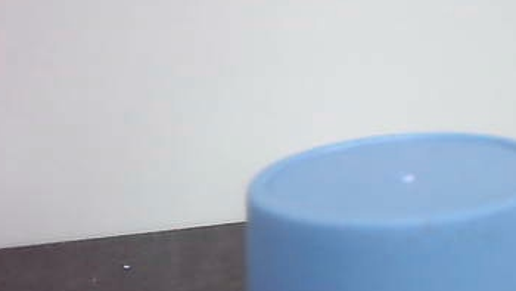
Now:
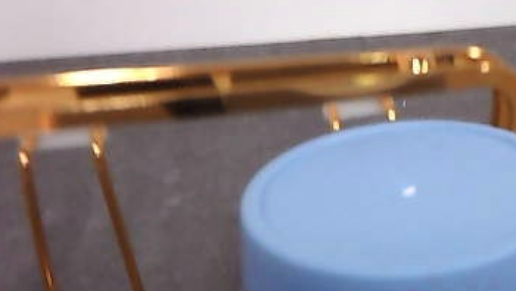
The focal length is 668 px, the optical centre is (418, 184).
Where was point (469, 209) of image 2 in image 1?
moved
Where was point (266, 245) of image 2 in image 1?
moved
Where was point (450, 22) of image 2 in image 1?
hidden
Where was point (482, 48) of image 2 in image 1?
hidden
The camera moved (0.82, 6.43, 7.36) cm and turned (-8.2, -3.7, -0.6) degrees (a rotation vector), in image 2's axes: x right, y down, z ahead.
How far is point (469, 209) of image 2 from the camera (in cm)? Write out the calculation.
Same point in image 1: it moved, so can't triangulate
Depth ≈ 10.4 cm
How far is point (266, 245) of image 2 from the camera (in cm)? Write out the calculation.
Same point in image 1: it moved, so can't triangulate
Depth ≈ 9.9 cm
